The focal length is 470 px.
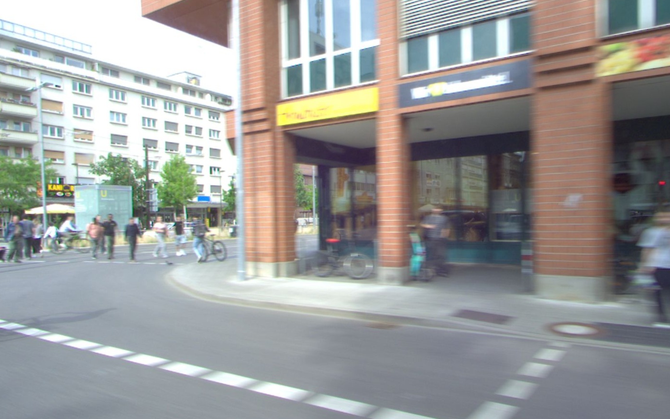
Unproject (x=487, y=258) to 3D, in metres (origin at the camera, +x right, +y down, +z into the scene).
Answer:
(4.33, 1.32, 12.97)

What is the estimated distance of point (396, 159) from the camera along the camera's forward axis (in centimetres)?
1027

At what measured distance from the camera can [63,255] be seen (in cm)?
2202

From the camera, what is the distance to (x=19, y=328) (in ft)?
24.6

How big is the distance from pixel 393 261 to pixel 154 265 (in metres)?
10.5

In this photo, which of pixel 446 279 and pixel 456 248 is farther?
pixel 456 248

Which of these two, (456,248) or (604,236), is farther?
(456,248)

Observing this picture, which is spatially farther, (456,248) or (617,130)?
(456,248)

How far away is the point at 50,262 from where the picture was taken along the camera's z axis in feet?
61.1

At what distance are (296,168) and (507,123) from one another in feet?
18.0

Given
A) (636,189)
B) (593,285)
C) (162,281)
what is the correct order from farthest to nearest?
1. (162,281)
2. (636,189)
3. (593,285)

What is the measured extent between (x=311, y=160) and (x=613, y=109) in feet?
26.4

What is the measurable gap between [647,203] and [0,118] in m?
61.0

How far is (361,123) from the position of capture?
11.2 meters

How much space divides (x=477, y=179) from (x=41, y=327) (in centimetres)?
1051

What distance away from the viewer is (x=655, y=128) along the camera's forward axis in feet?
34.5

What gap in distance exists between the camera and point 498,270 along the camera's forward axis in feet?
38.9

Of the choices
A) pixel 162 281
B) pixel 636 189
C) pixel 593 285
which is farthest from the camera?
pixel 162 281

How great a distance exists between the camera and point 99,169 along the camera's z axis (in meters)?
51.0

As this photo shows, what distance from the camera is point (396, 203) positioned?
10.2m

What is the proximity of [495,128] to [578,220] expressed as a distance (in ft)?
15.2

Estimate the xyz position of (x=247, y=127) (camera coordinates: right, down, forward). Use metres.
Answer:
(-2.25, -2.05, 12.57)

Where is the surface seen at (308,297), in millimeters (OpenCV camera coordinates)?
(-514, 1691, 9403)
